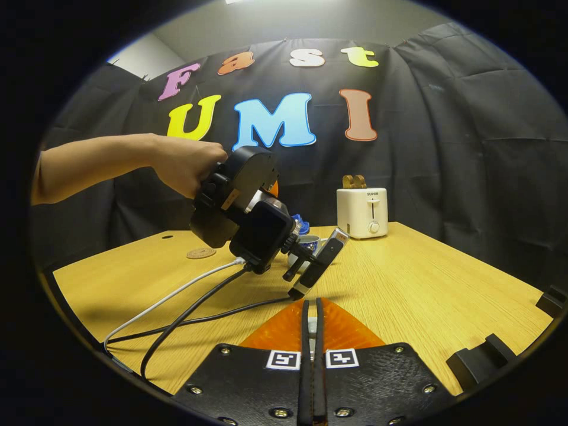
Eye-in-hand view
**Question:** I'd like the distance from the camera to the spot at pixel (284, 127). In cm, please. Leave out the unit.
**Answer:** 70.9

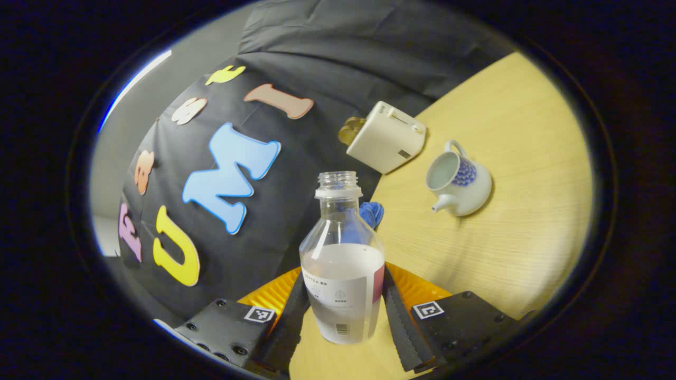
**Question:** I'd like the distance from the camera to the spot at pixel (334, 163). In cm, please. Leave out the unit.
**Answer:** 60.2

